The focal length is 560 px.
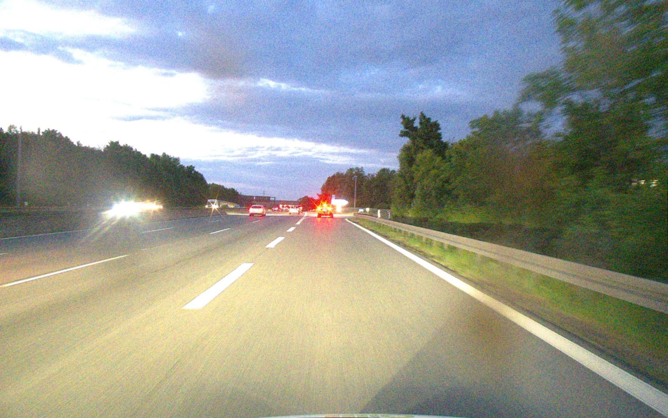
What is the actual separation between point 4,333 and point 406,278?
7.42 m

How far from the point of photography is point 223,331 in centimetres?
677

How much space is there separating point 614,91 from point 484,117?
14967 mm

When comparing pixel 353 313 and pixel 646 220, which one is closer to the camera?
pixel 353 313

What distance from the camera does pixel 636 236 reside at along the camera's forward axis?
11.2 meters

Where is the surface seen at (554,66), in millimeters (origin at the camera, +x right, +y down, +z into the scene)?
(6638, -4085, 17315)

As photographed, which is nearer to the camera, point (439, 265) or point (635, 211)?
point (635, 211)

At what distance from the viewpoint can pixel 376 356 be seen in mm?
5561

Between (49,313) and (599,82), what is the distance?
14.1m

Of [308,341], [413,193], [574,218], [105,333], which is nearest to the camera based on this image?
[308,341]

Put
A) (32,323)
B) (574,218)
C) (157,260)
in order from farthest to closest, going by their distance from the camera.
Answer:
(574,218)
(157,260)
(32,323)

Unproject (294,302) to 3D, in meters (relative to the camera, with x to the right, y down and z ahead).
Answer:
(-0.70, 1.44, 8.79)

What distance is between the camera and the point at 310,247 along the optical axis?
19924 millimetres

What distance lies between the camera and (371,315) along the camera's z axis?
25.7 ft

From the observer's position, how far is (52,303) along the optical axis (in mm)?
8639

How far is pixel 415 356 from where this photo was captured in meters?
5.71

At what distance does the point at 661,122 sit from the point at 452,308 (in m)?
11.2

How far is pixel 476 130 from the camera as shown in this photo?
3276 centimetres

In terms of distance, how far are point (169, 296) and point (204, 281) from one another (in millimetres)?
1792

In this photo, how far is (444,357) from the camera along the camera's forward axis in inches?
223

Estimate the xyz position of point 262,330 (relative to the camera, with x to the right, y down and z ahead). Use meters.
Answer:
(-0.93, 1.43, 6.78)

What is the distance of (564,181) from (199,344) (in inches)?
539
